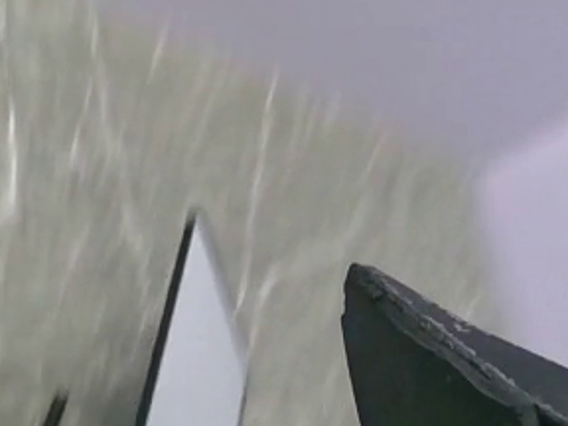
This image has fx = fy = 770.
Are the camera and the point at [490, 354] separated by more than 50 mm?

Yes.

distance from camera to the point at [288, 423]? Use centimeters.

Roughly 67.2 cm.

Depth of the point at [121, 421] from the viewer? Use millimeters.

Roughly 567 mm.

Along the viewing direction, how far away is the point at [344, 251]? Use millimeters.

Roughly 813 mm.

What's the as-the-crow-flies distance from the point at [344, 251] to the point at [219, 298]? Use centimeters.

Roughly 28.7 cm.

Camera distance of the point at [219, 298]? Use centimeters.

Roughly 54.7 cm.

